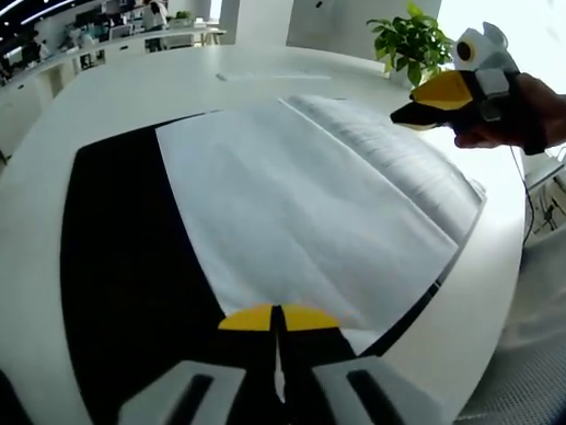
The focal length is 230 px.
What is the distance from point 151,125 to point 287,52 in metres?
0.79

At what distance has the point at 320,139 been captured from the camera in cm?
25.0

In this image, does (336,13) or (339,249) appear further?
(336,13)

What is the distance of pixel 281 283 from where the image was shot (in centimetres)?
13.7

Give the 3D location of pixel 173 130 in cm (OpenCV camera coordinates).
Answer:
(-12.9, -9.5, 23.8)

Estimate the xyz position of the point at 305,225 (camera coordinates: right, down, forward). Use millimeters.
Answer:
(17, 9, 170)

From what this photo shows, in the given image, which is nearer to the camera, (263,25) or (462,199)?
(462,199)

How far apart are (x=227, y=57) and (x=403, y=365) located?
78.5 cm

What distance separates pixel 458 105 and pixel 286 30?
320.9cm

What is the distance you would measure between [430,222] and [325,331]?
164 mm

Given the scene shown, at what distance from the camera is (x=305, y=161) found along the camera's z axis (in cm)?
22.1

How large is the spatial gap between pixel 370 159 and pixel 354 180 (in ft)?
0.16

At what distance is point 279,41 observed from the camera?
2442 mm

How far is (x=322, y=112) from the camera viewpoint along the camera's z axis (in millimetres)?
300

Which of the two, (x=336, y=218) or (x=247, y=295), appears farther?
(x=336, y=218)

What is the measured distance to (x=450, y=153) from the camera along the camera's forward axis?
33.8 centimetres

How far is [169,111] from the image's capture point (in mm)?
278

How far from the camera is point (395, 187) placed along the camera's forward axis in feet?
0.69

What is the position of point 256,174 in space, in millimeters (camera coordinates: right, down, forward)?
(-23, -33, 201)

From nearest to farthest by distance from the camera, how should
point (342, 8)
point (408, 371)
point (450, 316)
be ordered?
1. point (408, 371)
2. point (450, 316)
3. point (342, 8)

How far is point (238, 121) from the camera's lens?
0.27m

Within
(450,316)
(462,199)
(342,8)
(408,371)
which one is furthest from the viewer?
(342,8)

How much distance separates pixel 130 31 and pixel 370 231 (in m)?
4.45
